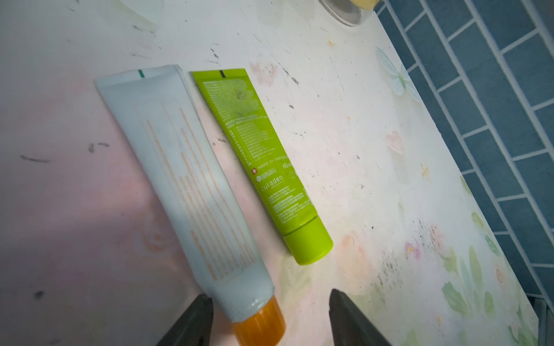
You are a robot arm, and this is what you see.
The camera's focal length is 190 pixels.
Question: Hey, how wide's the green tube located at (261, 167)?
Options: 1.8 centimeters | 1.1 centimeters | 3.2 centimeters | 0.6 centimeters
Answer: 3.2 centimeters

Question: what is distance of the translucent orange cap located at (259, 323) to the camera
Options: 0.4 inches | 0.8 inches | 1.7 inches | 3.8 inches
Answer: 3.8 inches

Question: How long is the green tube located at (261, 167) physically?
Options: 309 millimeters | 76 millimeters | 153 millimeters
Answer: 153 millimeters

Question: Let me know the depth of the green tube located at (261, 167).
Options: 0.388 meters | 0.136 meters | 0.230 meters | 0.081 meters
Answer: 0.136 meters

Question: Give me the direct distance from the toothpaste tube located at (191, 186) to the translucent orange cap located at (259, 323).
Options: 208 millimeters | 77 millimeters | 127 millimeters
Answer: 77 millimeters

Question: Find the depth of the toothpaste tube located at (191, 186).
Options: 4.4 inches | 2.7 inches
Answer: 4.4 inches

